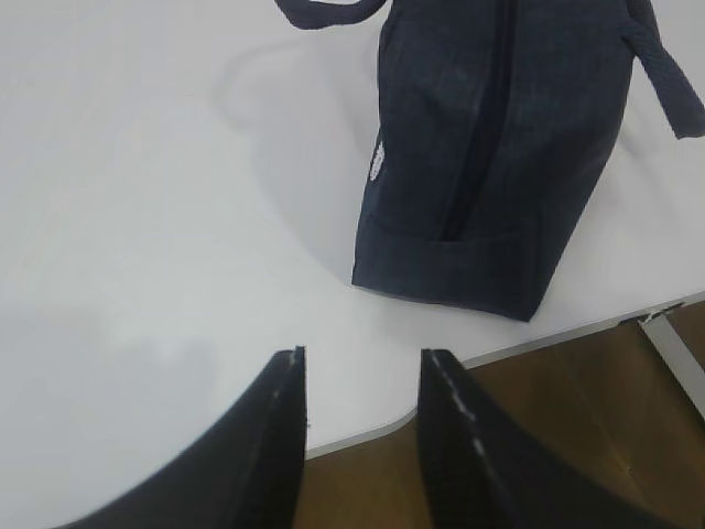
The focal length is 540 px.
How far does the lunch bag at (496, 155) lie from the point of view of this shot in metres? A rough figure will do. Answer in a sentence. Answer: I'd estimate 0.25 m.
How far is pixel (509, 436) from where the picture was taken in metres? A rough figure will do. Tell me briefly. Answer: Depth: 0.08 m.
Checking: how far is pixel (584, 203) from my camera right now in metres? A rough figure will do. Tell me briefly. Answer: Looks like 0.32 m.
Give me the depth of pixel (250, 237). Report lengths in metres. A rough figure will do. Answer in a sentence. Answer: It's about 0.42 m away.
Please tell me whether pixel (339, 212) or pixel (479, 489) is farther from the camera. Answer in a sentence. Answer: Pixel (339, 212), it's more distant.
